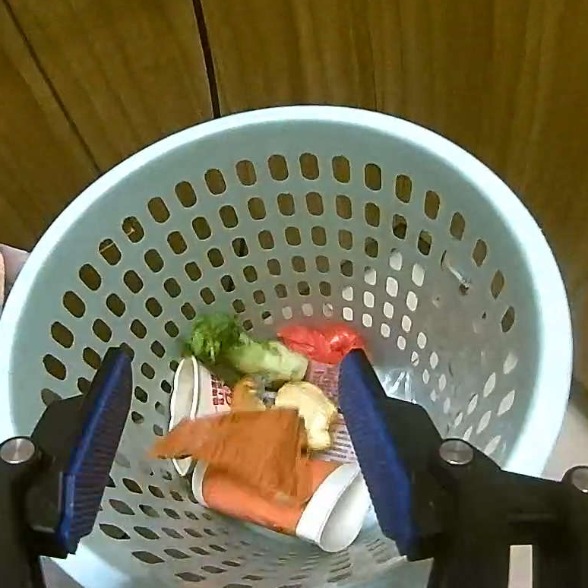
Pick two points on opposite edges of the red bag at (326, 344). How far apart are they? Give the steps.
Actual span ≈ 6.5 cm
Endpoints: (287, 346), (364, 343)
Span in pixels = √((364 − 287)² + (346 − 343)²) = 77 px
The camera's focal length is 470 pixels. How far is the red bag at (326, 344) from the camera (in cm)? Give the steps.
Depth = focal length × actual span / span in pixels = 470 × 6.5 / 77 = 39.7 cm
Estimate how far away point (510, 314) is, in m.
0.191
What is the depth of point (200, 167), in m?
0.289
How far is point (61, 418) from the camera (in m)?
0.088
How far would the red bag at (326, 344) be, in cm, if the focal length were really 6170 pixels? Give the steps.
Depth = focal length × actual span / span in pixels = 6170 × 6.5 / 77 = 520.8 cm
